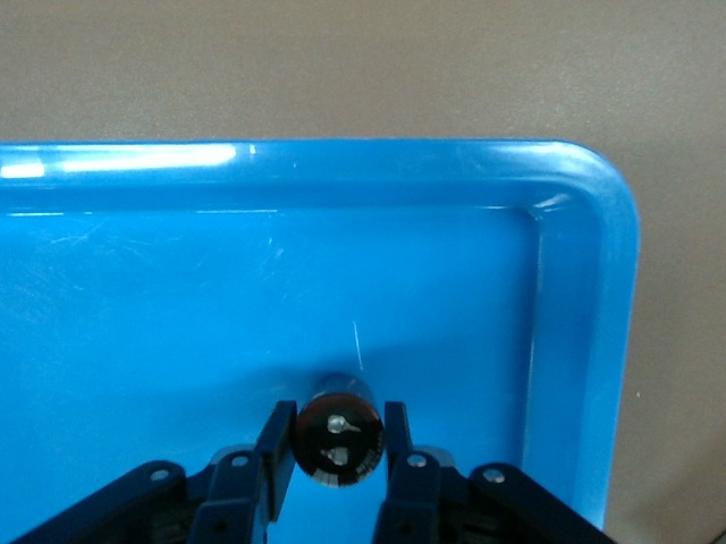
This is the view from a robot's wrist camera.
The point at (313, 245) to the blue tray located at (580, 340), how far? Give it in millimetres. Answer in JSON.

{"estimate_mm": 112}

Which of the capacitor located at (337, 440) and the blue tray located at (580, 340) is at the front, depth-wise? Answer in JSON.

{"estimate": "capacitor"}

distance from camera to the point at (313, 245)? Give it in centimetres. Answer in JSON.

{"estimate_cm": 17.9}

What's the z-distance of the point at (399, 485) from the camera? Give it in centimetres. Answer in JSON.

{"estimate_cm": 10.6}

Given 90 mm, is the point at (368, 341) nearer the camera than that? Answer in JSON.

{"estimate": false}

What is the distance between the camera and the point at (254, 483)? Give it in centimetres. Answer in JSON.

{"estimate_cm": 10.8}

